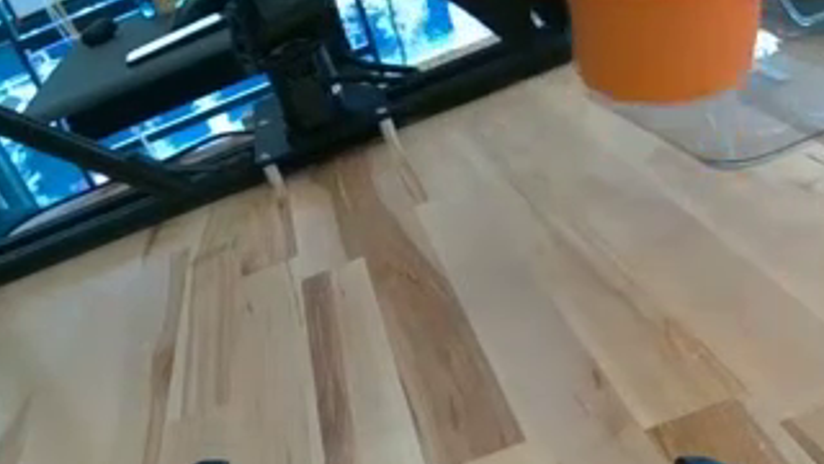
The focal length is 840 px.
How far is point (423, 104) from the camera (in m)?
0.733
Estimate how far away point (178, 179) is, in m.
0.740
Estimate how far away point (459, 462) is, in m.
0.355
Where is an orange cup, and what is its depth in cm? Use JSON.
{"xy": [660, 39], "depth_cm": 34.7}
